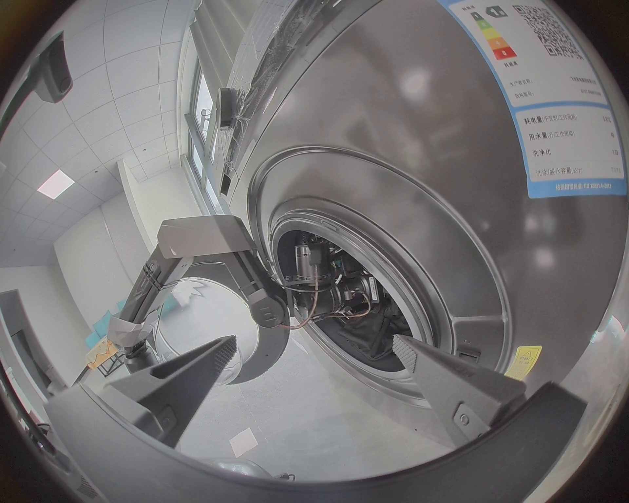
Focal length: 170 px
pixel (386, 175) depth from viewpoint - 3.6 inches.
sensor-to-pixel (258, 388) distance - 25.4 inches.
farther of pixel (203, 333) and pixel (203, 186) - Pixel (203, 186).
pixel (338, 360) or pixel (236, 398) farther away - Pixel (236, 398).
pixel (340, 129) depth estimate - 3.7 inches.
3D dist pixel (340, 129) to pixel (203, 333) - 20.0 inches.
